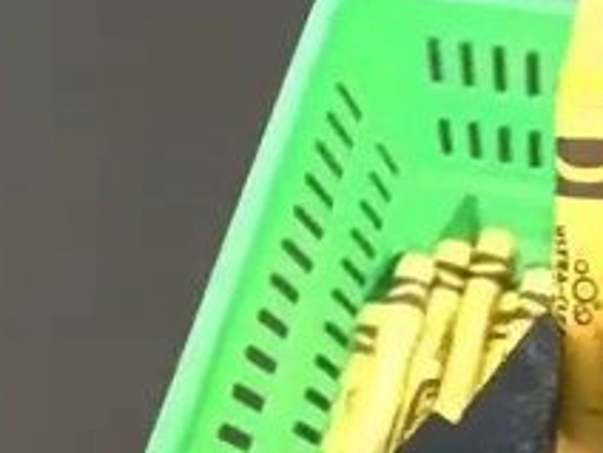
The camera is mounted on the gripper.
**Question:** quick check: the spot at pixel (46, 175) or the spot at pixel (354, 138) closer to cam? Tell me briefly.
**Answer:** The nearer one is the spot at pixel (354, 138).

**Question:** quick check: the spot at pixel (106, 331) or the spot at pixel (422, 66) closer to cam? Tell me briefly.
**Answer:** The nearer one is the spot at pixel (422, 66).

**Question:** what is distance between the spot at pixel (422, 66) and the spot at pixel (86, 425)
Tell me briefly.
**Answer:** Estimated: 110 mm.

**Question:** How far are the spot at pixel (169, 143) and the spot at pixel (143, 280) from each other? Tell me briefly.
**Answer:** My estimate is 38 mm.

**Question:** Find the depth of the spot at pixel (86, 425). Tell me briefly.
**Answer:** Roughly 221 mm.

